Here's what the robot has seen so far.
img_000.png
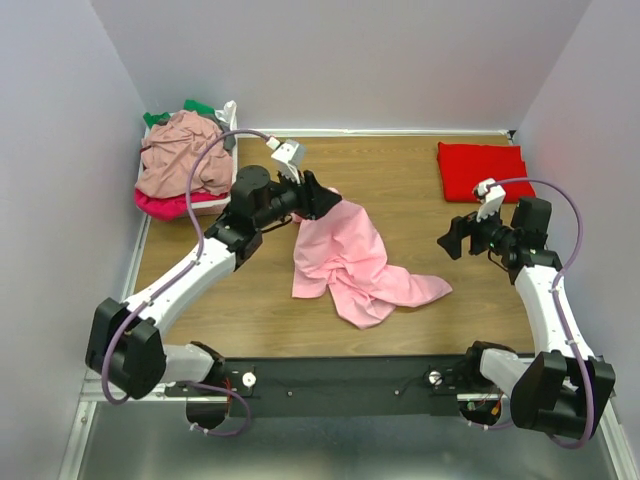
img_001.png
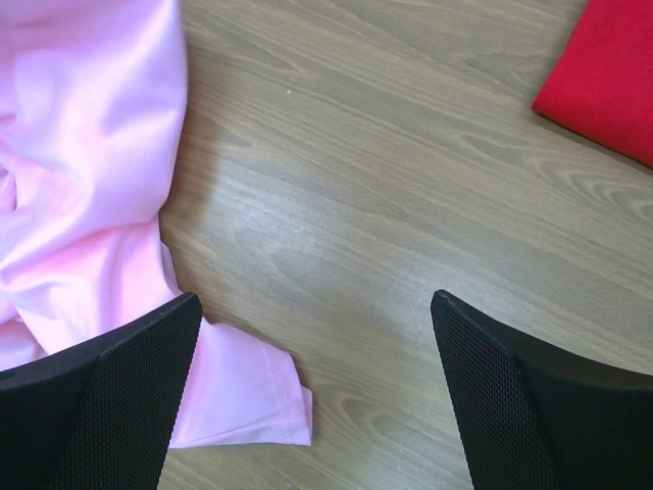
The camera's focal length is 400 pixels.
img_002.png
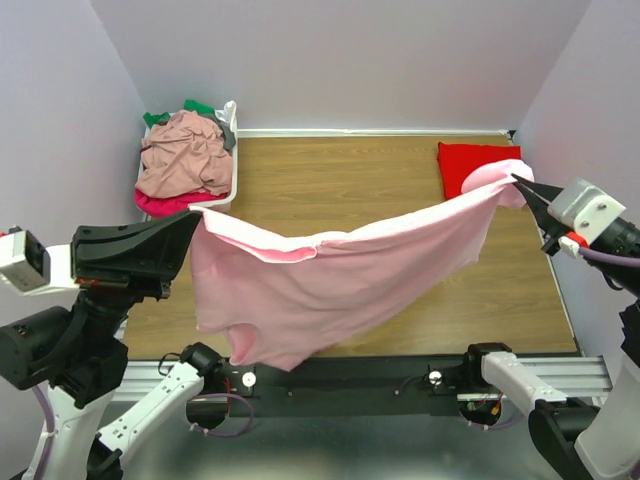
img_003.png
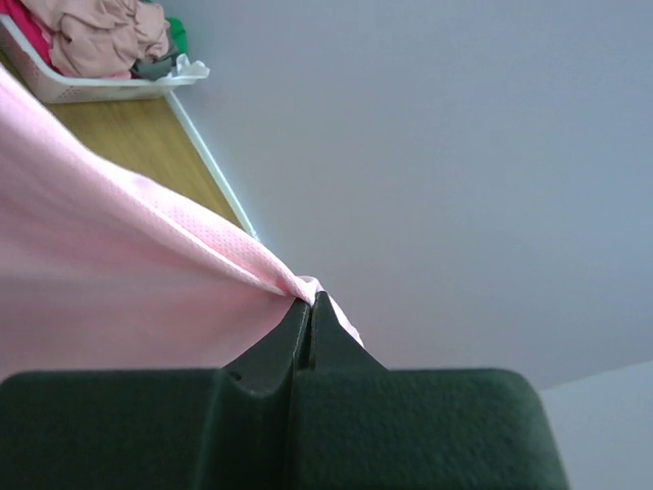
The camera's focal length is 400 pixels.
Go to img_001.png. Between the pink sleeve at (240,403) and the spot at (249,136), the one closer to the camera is the pink sleeve at (240,403).
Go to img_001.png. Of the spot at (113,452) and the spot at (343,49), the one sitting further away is the spot at (343,49).
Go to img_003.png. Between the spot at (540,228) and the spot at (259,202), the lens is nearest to the spot at (540,228).
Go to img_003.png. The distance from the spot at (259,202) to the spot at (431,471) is 94.0 centimetres.
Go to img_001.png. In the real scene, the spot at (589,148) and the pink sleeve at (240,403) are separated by 30.0 centimetres, point to point.
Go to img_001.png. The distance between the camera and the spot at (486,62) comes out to 30.5 centimetres.
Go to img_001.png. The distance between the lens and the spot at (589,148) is 28.5 centimetres.
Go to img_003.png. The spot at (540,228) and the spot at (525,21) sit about 31.9 centimetres from each other.
